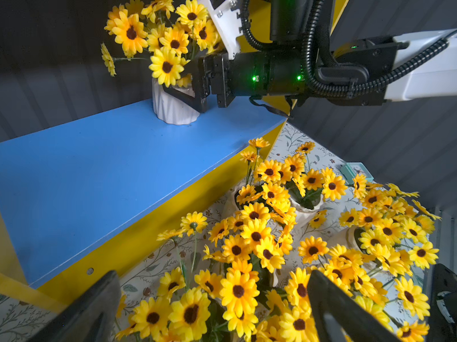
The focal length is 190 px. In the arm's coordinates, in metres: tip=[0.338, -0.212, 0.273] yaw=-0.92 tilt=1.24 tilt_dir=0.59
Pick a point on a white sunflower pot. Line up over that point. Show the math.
White sunflower pot: at (171, 111)
Where the gripper would land: (193, 316)
Error right in the picture: about -0.056 m
Error up in the picture: about 0.268 m
Picture right, in the arm's axes = (cos(yaw), sin(yaw)) = (cos(-0.92), sin(-0.92)) = (0.606, -0.796)
Picture up, in the arm's axes = (-sin(yaw), cos(yaw)) = (0.796, 0.606)
Move = error right * picture right + error up * picture up = -0.056 * (0.606, -0.796) + 0.268 * (0.796, 0.606) = (0.179, 0.207) m
New position = tip + move = (0.338, -0.212) + (0.179, 0.207) = (0.517, -0.005) m
Distance to move = sqrt(0.179^2 + 0.207^2) = 0.274 m
Already lined up (within 0.02 m)? 0.274 >= 0.02, so no
